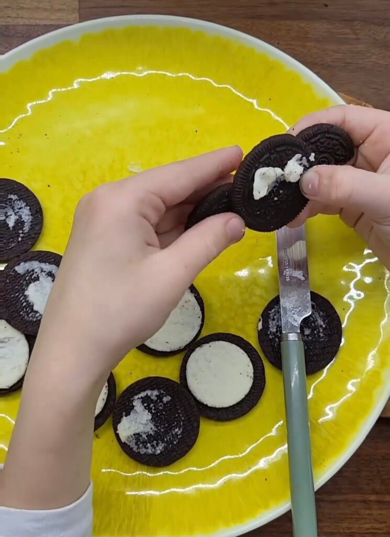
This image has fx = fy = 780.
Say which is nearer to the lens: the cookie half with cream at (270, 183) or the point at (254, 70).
The nearer to the camera, of the cookie half with cream at (270, 183) and the point at (254, 70), is the cookie half with cream at (270, 183).
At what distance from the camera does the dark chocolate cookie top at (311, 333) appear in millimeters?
Seen from the camera, the dark chocolate cookie top at (311, 333) lies at a depth of 403 mm.
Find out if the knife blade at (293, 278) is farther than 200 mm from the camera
yes
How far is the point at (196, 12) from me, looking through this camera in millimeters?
The point at (196, 12) appears at a camera distance of 456 mm.
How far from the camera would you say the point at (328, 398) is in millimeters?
The camera depth at the point at (328, 398) is 405 mm.
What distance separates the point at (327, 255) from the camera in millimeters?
From the lens, the point at (327, 255) is about 422 mm away.
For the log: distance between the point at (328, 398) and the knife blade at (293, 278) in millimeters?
Going straight from the point at (328, 398) to the knife blade at (293, 278) covers 65 mm.
